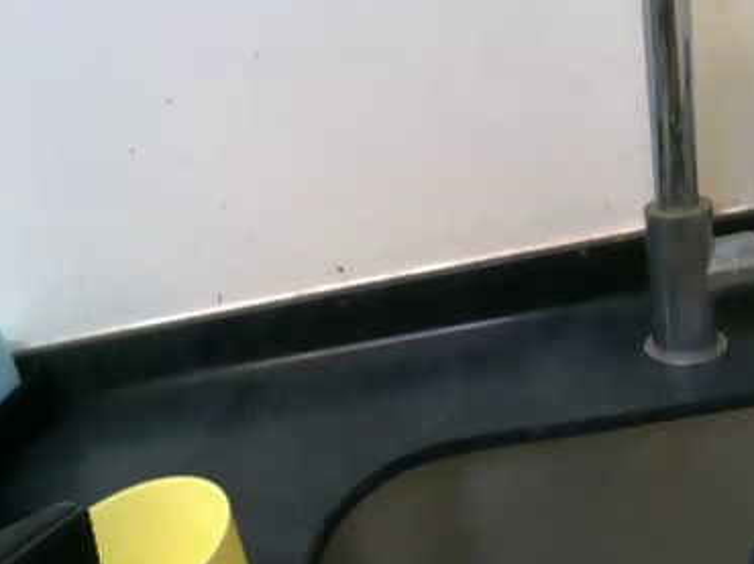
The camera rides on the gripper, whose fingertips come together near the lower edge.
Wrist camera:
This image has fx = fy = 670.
**Question:** left/right distance from the fingertips to the faucet at (699, 263)
Use cm. Positive means left.
**Answer:** -15.3

**Question:** How far does the hand have to reach forward to get level with the faucet at (699, 263) in cm?
**Answer:** 27.9

